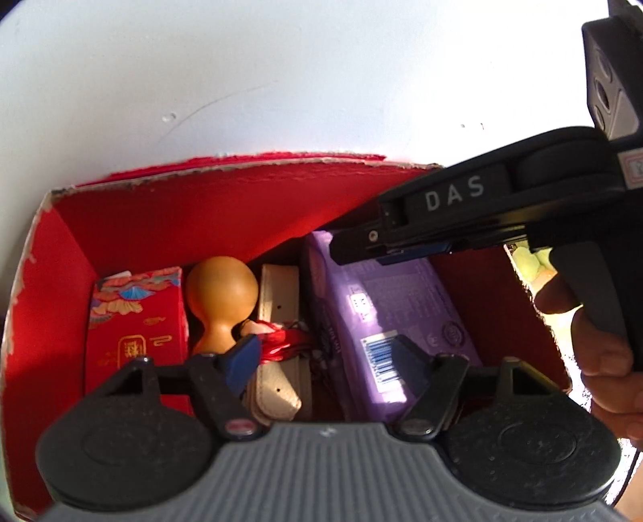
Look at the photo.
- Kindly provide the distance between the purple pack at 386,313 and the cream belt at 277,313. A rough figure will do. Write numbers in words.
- Three inches
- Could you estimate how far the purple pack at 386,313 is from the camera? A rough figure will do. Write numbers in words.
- Seven inches
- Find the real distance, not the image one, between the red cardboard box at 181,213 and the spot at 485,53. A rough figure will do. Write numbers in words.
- Nine inches
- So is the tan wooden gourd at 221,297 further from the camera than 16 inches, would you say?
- Nope
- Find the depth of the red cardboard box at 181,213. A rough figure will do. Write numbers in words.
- Seven inches
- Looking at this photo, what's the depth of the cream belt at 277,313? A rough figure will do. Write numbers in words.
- Nine inches
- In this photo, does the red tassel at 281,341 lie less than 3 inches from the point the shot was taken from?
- Nope
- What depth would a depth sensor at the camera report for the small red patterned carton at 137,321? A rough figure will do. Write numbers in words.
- Seven inches
